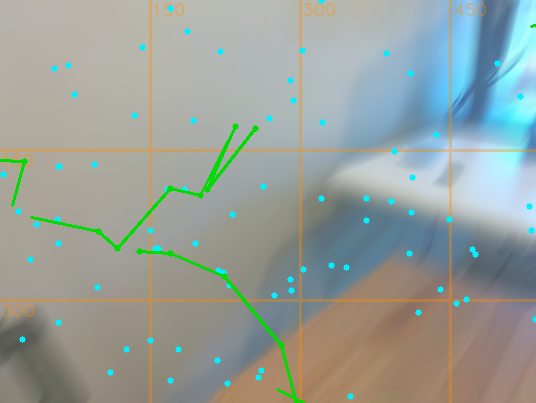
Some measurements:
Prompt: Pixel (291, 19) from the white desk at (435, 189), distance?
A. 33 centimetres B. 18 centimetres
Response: A

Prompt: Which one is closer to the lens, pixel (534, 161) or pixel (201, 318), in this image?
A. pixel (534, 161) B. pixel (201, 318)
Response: B

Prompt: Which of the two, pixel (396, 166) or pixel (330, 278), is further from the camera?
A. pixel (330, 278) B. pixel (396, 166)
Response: A

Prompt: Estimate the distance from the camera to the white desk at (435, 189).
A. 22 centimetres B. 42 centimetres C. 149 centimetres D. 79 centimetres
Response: D

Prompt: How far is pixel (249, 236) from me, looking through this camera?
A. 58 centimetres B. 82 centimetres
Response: B

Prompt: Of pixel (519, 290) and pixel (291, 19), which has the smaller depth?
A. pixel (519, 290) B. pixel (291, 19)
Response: B

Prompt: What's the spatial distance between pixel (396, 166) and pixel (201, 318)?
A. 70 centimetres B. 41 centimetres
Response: B

